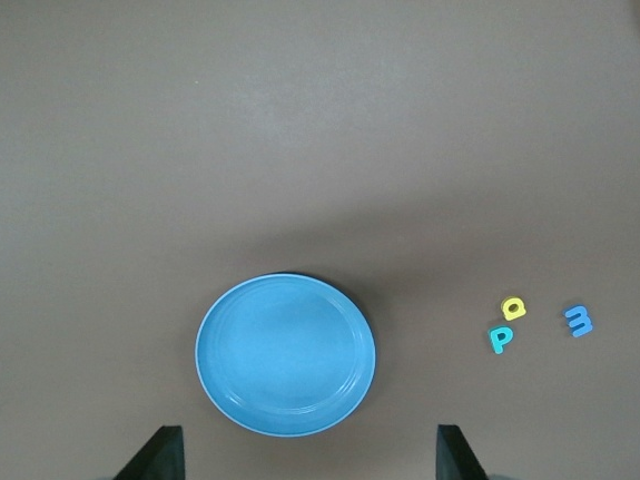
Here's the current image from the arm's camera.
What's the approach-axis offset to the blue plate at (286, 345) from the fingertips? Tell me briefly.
32.3 centimeters.
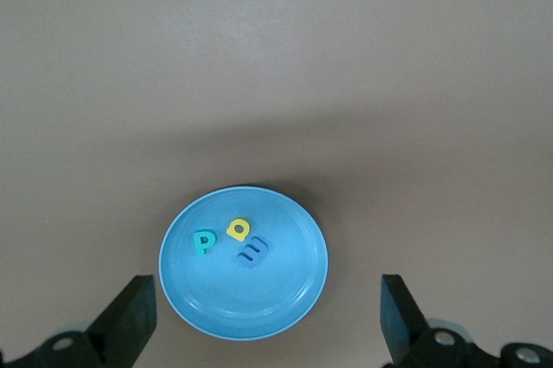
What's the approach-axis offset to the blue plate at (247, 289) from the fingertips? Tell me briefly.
29.8 centimeters.
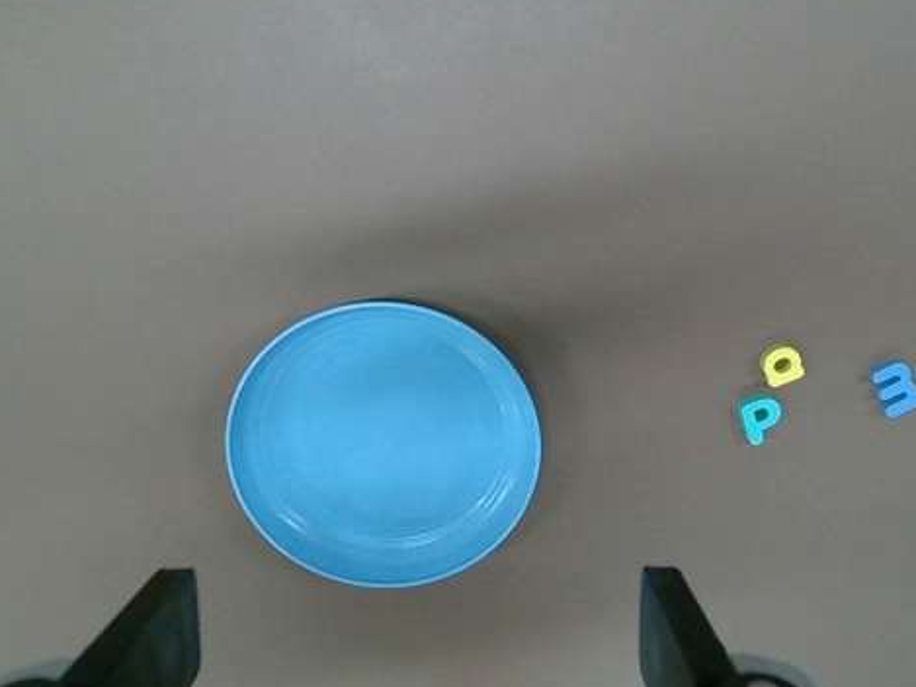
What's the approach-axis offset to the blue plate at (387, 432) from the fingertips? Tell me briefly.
32.5 centimeters.
